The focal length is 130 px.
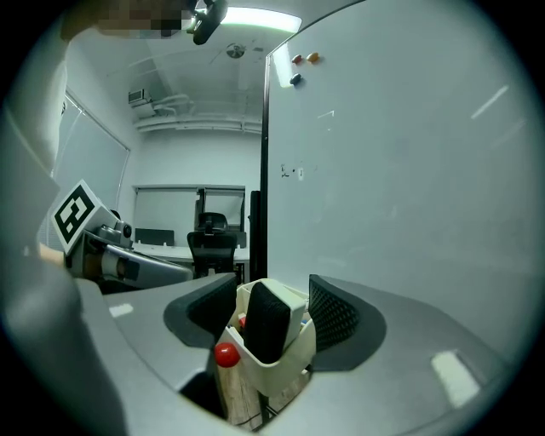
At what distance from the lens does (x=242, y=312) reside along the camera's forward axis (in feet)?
0.578

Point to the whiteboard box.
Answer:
(285, 365)

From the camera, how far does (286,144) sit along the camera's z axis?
0.693ft

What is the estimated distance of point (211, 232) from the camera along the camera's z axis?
1187mm

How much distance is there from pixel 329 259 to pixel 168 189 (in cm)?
263.7

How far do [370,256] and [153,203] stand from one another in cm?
279.4

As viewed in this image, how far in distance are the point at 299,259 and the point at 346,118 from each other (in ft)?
0.678

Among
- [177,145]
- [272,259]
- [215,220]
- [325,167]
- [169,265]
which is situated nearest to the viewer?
[169,265]

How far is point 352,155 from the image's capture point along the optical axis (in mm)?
132

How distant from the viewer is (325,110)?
157 mm

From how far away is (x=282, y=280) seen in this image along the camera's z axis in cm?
19.8

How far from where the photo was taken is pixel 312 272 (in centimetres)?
16.0

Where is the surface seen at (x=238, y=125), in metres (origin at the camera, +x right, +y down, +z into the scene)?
(-0.594, -1.517, 1.909)

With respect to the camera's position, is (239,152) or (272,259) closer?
(272,259)

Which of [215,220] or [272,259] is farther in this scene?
[215,220]

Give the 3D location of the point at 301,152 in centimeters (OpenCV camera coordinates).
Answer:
(4.4, -9.6, 18.8)

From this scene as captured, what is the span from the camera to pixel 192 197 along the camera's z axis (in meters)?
2.027

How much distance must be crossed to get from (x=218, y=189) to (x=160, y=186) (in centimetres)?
106.4
